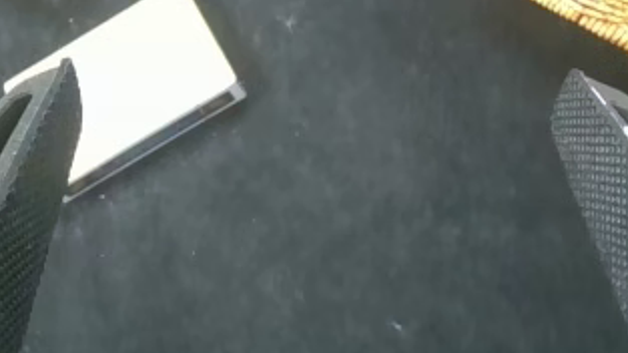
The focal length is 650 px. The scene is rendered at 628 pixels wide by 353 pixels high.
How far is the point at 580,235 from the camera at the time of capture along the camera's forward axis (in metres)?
0.251

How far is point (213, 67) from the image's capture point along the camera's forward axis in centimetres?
27.7

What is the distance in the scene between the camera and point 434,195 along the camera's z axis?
0.264 meters

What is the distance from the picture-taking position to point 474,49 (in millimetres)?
276

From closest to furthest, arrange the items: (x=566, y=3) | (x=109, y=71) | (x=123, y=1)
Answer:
(x=566, y=3) → (x=109, y=71) → (x=123, y=1)

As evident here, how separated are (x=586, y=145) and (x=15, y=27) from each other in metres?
0.295

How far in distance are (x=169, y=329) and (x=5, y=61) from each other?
16.2cm

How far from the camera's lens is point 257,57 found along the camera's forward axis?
293mm

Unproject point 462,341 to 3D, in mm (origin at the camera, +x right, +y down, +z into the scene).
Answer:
(54, 60, 249)

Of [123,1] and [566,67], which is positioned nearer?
[566,67]

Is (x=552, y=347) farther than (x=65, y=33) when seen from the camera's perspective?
No

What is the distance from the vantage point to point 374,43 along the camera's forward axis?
0.285m

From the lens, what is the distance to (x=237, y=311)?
266mm

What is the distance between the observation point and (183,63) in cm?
28.0

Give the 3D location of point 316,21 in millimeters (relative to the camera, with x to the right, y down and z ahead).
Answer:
(1, -71, 292)

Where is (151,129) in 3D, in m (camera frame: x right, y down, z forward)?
(-0.070, -0.020, 0.275)

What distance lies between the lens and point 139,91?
0.280 metres

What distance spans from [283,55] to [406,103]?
59 mm

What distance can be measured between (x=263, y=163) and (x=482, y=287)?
0.100 metres

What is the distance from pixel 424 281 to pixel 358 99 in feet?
0.262

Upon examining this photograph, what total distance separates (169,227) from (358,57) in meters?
0.110

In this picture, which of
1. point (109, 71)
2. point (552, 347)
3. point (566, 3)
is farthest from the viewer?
point (109, 71)

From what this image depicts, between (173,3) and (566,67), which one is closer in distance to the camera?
(566,67)
